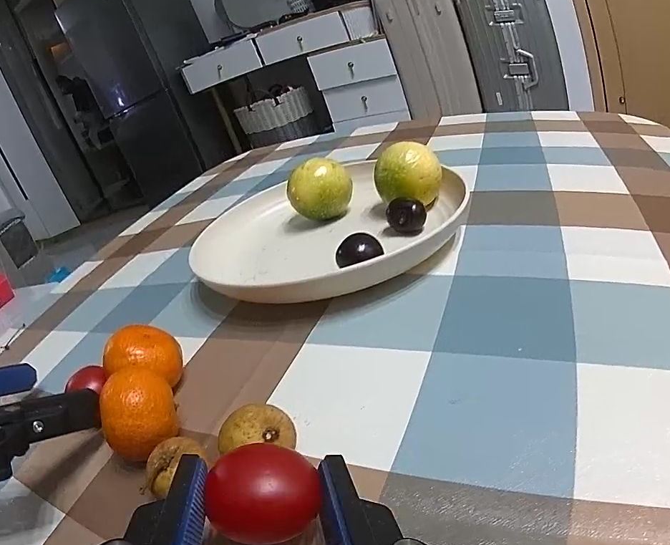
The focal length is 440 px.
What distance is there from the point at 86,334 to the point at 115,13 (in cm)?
216.9

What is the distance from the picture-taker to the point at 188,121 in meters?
2.061

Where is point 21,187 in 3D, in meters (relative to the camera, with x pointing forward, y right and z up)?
(2.754, -2.360, 0.798)

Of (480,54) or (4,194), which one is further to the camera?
(4,194)

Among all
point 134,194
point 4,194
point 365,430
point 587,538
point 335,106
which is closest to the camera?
point 587,538

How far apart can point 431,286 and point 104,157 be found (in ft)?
9.161

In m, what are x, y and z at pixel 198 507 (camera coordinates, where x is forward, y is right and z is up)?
(0.091, -0.032, -0.056)

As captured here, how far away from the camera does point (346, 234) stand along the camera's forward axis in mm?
313

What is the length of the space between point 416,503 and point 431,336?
87 millimetres

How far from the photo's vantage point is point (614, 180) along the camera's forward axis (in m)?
0.310

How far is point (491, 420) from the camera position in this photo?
0.494 feet

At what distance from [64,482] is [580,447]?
22.8 cm

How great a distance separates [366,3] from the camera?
1557mm

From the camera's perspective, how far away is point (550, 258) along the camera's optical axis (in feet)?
0.768

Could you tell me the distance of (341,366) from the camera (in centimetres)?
19.8

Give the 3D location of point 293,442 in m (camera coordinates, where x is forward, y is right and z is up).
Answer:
(0.146, -0.014, -0.060)

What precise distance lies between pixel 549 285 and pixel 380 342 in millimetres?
96

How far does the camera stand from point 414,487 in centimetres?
13.4

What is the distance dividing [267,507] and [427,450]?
72 millimetres

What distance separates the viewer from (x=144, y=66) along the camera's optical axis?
6.204 ft

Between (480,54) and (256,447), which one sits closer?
(256,447)

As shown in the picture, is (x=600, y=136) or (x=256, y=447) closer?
(x=256, y=447)

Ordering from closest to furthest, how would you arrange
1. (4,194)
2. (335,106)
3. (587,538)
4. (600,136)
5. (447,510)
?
(587,538) < (447,510) < (600,136) < (335,106) < (4,194)
